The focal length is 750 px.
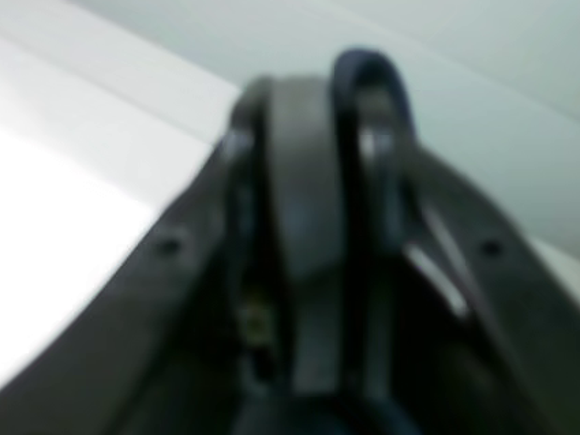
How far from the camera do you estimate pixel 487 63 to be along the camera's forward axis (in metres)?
0.40

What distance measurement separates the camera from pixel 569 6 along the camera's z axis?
35.6 centimetres

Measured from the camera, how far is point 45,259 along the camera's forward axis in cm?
42.1

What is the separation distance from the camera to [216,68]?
0.51m

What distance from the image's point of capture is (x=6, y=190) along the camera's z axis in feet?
1.47

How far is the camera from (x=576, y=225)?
1.487ft

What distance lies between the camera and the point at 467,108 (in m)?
0.43

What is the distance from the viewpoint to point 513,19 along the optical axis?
0.38 m
